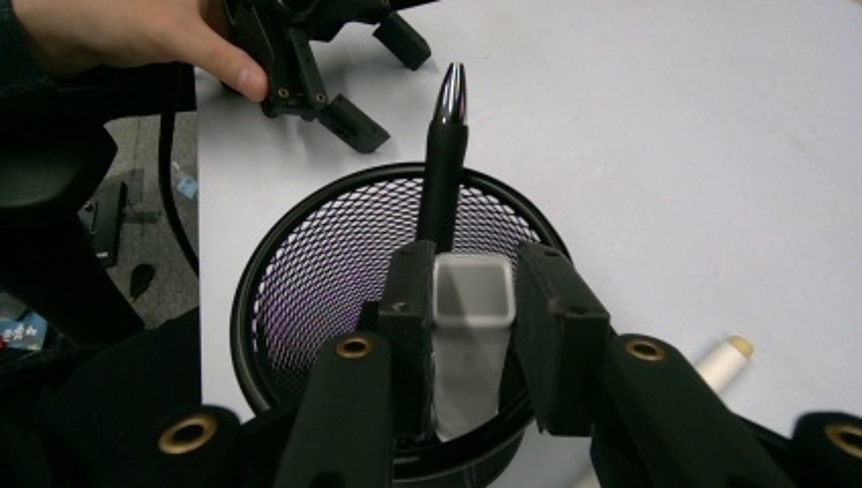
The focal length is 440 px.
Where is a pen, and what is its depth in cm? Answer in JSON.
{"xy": [444, 153], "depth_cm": 12.3}
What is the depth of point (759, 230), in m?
0.231
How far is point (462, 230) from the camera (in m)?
0.146
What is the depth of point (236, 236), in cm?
25.7
